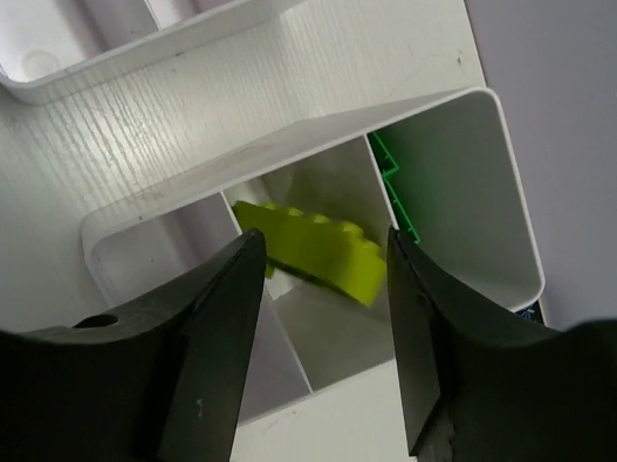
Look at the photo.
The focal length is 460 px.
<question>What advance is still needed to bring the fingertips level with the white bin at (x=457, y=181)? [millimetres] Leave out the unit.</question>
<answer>51</answer>
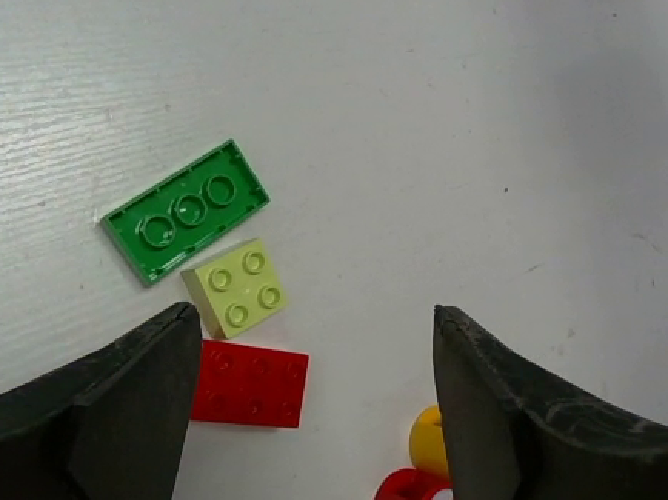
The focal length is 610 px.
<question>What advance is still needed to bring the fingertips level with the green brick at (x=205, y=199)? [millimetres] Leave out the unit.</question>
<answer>95</answer>
